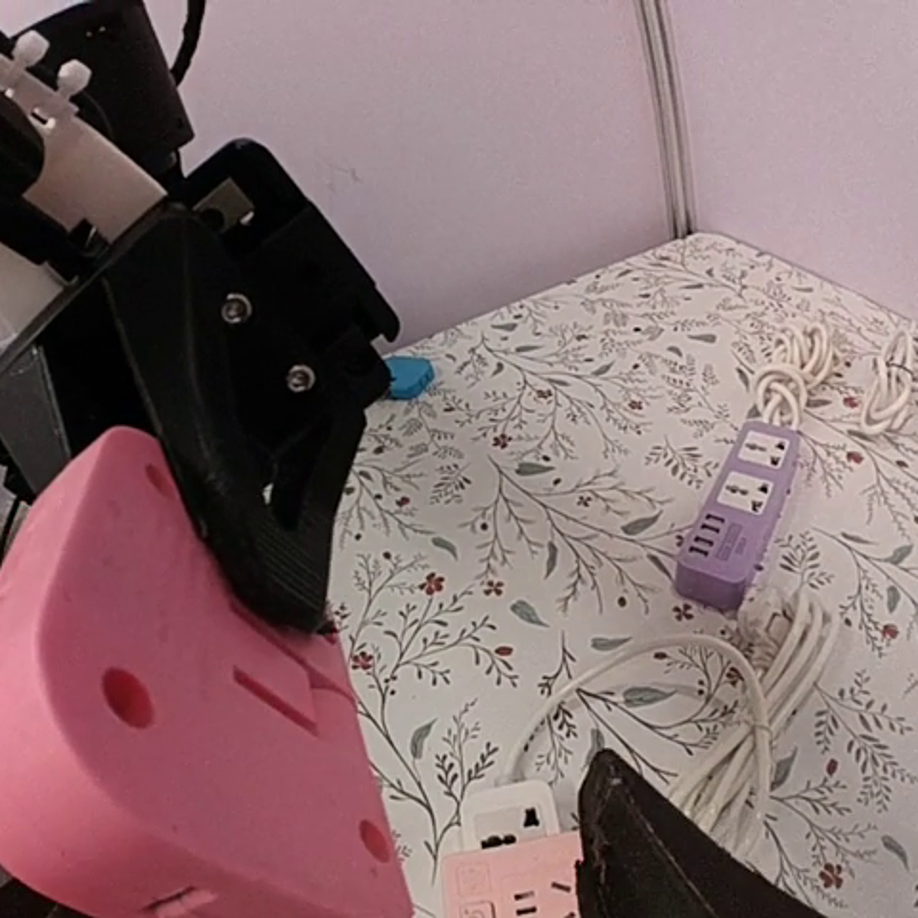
Q1. Mirror this picture across its vertical midline: is the pale pink plastic cube at column 157, row 756 now left or right of centre?
a. left b. right
A1. b. right

Q2. Looking through the wrist camera, on which side of the gripper would you find the purple power strip: left or right?
a. left b. right
A2. b. right

Q3. With only the camera's flash as light, would the purple power strip receive more flash light than the pale pink plastic cube at column 157, row 756?
a. no b. yes
A3. a. no

Q4. Which half of the frame is the worse place to drop a tool that must not touch the purple power strip, right or left?
a. left b. right
A4. b. right

